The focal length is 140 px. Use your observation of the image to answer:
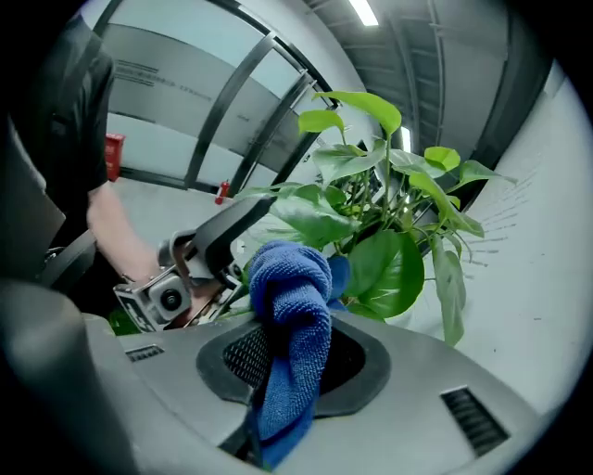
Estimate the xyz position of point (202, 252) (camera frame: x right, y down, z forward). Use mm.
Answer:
(-89, 14, 116)

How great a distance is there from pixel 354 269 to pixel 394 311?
81 mm

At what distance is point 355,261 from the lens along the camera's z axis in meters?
0.184

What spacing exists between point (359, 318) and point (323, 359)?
32 mm

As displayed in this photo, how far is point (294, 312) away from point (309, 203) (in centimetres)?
17.7

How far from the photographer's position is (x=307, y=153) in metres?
2.646

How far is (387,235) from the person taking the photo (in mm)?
189

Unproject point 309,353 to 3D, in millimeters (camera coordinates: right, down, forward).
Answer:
(6, 61, 61)

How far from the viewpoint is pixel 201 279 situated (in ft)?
0.444

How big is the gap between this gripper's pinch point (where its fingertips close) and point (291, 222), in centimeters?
11.2

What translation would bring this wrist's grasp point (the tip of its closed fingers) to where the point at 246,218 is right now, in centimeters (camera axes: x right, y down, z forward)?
(-3.3, -6.8, 0.0)

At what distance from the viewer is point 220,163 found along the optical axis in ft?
6.590

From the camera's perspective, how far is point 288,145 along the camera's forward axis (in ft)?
7.788

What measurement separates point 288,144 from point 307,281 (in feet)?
9.495

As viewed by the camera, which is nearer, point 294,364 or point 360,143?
point 294,364

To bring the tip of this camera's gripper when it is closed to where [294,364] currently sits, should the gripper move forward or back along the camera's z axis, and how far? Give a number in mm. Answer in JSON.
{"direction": "back", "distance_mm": 44}

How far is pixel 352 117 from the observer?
7.677 feet

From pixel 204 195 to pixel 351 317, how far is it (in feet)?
9.150

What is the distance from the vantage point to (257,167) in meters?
2.394

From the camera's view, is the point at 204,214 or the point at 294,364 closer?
the point at 294,364

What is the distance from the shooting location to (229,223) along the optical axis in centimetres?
10.6

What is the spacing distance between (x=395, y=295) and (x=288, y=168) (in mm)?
3015

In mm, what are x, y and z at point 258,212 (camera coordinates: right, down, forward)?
(-31, -20, 110)

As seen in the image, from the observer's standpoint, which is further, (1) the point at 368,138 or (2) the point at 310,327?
(1) the point at 368,138

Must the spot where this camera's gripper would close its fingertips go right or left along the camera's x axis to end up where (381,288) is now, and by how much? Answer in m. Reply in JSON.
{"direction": "right", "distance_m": 0.124}

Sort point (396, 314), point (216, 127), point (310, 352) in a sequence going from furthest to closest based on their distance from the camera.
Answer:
point (216, 127) > point (396, 314) > point (310, 352)

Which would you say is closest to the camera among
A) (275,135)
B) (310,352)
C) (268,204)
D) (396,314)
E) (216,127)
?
(310,352)
